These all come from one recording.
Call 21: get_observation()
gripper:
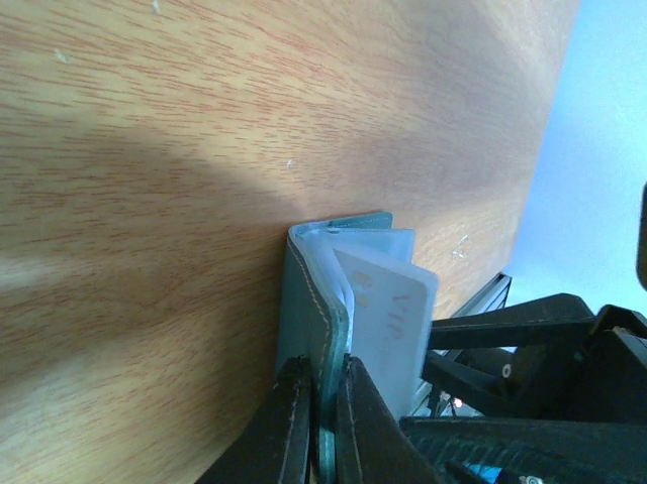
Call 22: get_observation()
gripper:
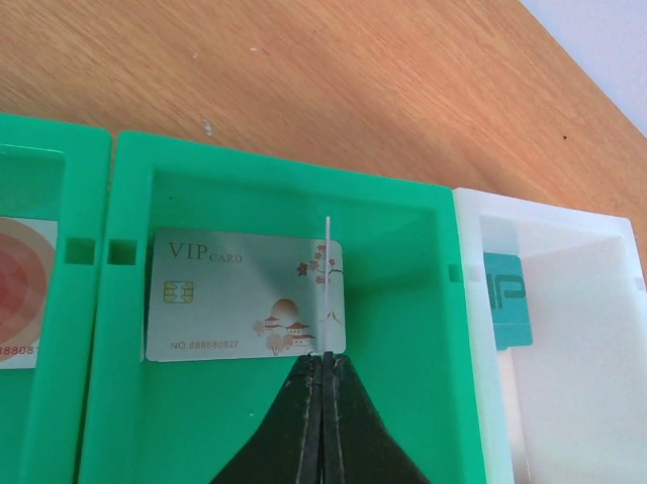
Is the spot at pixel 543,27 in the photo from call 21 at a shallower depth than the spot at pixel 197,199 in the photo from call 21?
No.
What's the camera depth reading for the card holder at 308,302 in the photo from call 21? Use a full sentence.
The scene depth at the card holder at 308,302 in the photo from call 21 is 4in.
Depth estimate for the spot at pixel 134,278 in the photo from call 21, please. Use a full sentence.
In camera coordinates, the spot at pixel 134,278 in the photo from call 21 has a depth of 4in.
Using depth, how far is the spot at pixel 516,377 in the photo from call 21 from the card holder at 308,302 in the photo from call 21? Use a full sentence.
The segment joining the spot at pixel 516,377 in the photo from call 21 and the card holder at 308,302 in the photo from call 21 has a length of 5in.
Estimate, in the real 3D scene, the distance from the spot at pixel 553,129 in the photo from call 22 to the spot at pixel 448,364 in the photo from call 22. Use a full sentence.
The estimated distance from the spot at pixel 448,364 in the photo from call 22 to the spot at pixel 553,129 in the photo from call 22 is 11in.
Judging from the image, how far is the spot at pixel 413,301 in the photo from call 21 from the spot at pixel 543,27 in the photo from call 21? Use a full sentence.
The distance of the spot at pixel 413,301 in the photo from call 21 from the spot at pixel 543,27 in the photo from call 21 is about 17in.
